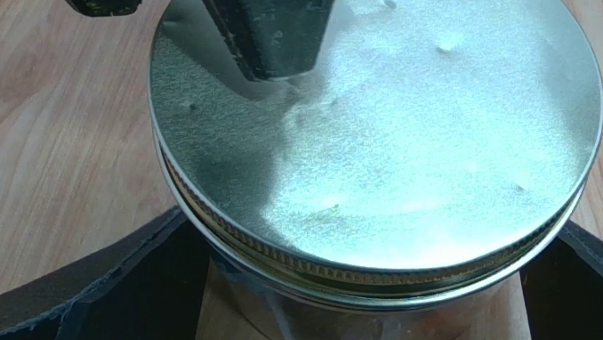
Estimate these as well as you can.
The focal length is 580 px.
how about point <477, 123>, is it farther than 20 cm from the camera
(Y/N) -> N
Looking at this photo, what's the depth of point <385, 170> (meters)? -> 0.091
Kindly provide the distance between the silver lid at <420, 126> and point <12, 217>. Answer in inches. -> 4.7
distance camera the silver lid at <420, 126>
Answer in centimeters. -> 9.4
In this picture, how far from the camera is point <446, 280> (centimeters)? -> 8.7
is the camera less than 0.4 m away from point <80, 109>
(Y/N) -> Y
